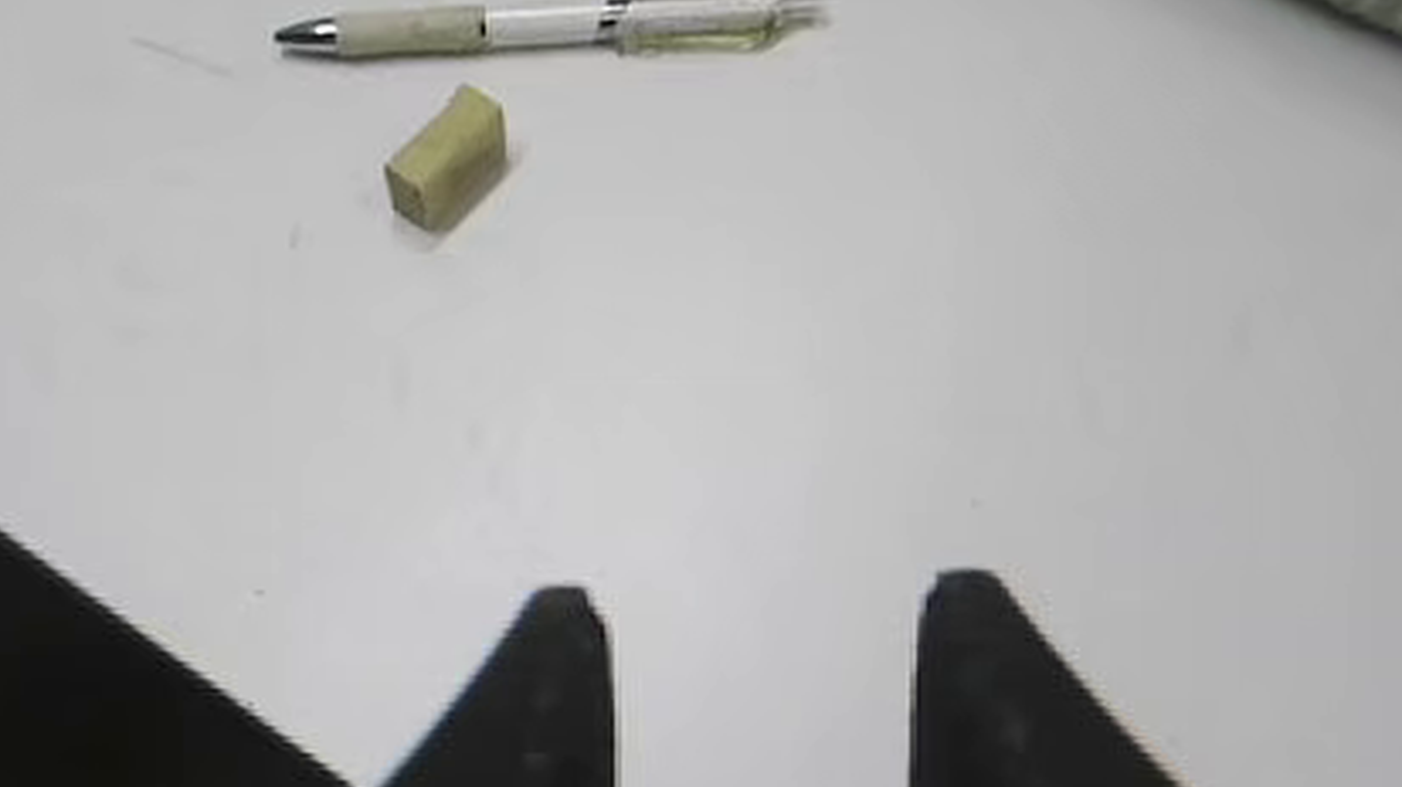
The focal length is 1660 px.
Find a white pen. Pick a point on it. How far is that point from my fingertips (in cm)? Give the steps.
Where the fingertips would meet: pixel (774, 713), depth ≈ 12.1 cm
White pen: pixel (701, 18), depth ≈ 45.0 cm
Ahead = object depth - fingertip depth = 45.0 - 12.1 = 32.9 cm
Right of the fingertips ≈ -2.3 cm
Down from the fingertips ≈ -11.9 cm
Total distance = sqrt(ahead^2 + right^2 + down^2) = sqrt(32.9^2 + (-2.3)^2 + (-11.9)^2) = 35.1 cm
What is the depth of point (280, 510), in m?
0.38
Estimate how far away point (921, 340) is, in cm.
41.5
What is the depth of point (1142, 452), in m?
0.41
